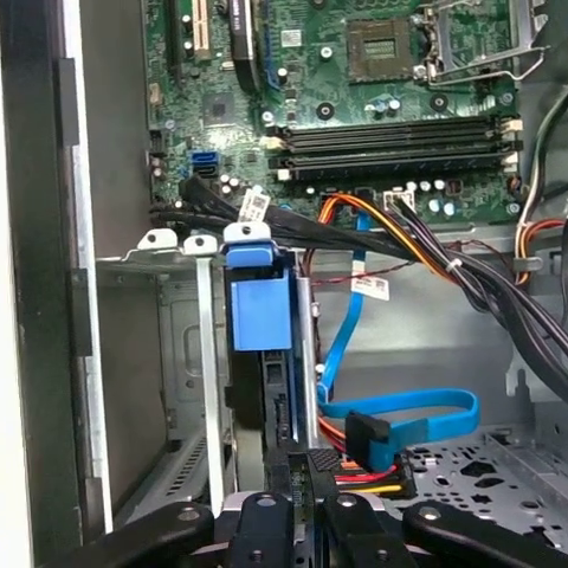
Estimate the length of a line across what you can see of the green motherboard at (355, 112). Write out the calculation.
Real size ≈ 24.5 cm
Edge pixels: (148, 112), (516, 112)
Size in pixels = 516 − 148 = 368 px
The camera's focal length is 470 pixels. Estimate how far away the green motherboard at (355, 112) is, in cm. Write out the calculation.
Distance from the camera = focal length × real size ÷ size in pixels = 470 × 24.5 ÷ 368 = 31.3 cm
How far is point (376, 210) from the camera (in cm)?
26.6
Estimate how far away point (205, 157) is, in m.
0.309
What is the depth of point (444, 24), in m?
0.302
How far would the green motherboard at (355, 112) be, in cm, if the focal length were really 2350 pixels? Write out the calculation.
Distance from the camera = focal length × real size ÷ size in pixels = 2350 × 24.5 ÷ 368 = 156.5 cm
